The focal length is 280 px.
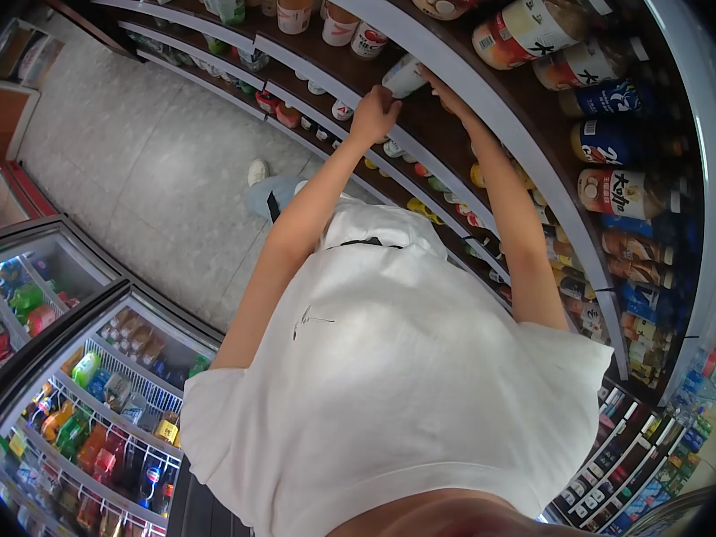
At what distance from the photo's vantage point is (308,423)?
6.80 inches

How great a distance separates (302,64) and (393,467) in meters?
0.65

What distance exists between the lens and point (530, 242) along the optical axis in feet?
1.02

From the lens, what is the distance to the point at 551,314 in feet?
0.86

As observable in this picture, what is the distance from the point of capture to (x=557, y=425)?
14.9 centimetres

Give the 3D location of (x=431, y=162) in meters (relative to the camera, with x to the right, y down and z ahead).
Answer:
(0.168, -0.238, 0.578)

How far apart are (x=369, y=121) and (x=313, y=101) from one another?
1.453 ft

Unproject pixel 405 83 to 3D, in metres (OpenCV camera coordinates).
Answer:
(0.088, -0.341, 0.420)

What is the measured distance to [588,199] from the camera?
11.75 inches

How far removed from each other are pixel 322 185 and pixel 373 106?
0.572 feet

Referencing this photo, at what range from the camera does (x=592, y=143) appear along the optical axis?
25.0cm

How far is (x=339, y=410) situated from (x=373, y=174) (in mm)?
1023

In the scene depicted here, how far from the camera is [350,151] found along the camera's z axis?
0.40 m

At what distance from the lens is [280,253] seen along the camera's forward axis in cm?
32.8

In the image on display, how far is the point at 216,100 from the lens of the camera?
0.99 meters

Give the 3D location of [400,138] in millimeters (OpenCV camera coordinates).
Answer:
(95, -287, 560)

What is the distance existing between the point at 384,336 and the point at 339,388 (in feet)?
0.19

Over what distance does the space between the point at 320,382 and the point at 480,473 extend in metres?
0.14
